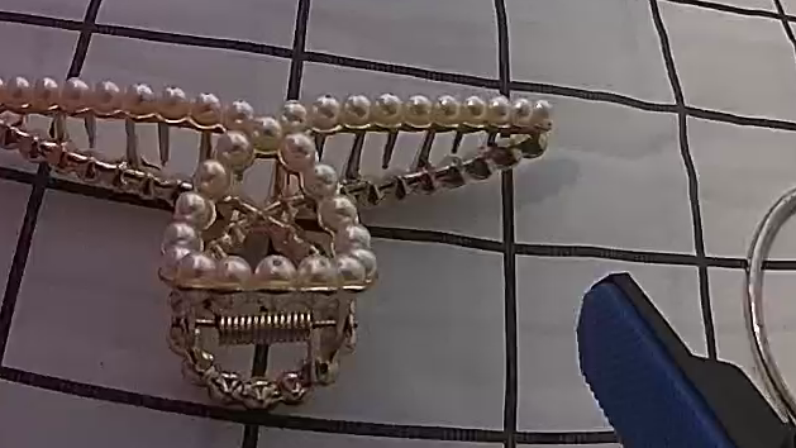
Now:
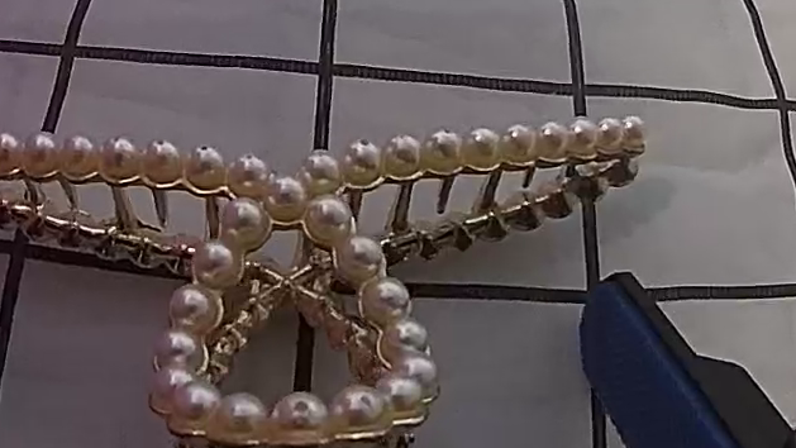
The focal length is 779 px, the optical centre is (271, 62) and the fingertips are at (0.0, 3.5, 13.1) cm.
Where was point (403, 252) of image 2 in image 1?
[352, 196]
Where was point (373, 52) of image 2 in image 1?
[337, 44]
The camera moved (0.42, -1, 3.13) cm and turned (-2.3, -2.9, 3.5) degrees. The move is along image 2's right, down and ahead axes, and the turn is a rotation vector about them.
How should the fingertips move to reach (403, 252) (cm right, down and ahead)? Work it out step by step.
In image 1: (352, 196)
Lens distortion: small
Corrected for the turn = (352, 196) rotated by (2.3, 2.9, -3.5) degrees = (399, 158)
Shift in y = 158 - 252 = -94 px
Pixels from centre = 158 - 62 = 96 px
Depth = (focal length * move down - pixels from centre * move ahead) / shift = (779 * (-1) - 96 * 3.13) / (-94) = (-779 - 300.48) / (-94) = -1079.48 / (-94) = 11.5 cm
Right of the camera = (x - centre x) * depth / focal length = (403 - 271) * 11.5 / 779 = 1.9 cm
Down from the camera = (y - centre y) * depth / focal length = (252 - 62) * 11.5 / 779 = 2.8 cm
From the fingertips = (right, down, depth) - fingertips = (1.9, 2.8, 11.5) - (0.0, 3.5, 13.1) = (1.9, -0.7, -1.6) cm
Is that point where the fingertips would close? maybe
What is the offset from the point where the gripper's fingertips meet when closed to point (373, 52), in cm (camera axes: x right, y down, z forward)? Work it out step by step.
In image 1: (337, 44)
Lens distortion: small
Corrected for the turn = (337, 44) rotated by (2.3, 2.9, -3.5) degrees = (375, 7)
Shift in y = 7 - 52 = -45 px
Pixels from centre = 7 - 62 = -55 px
Depth = (focal length * move down - pixels from centre * move ahead) / shift = (779 * (-1) - (-55) * 3.13) / (-45) = (-779 - (-172.15)) / (-45) = -606.85 / (-45) = 13.5 cm
Right of the camera = (x - centre x) * depth / focal length = (373 - 271) * 13.5 / 779 = 1.8 cm
Down from the camera = (y - centre y) * depth / focal length = (52 - 62) * 13.5 / 779 = -0.2 cm
From the fingertips = (right, down, depth) - fingertips = (1.8, -0.2, 13.5) - (0.0, 3.5, 13.1) = (1.8, -3.7, 0.4) cm
Is that point where the fingertips would close? no
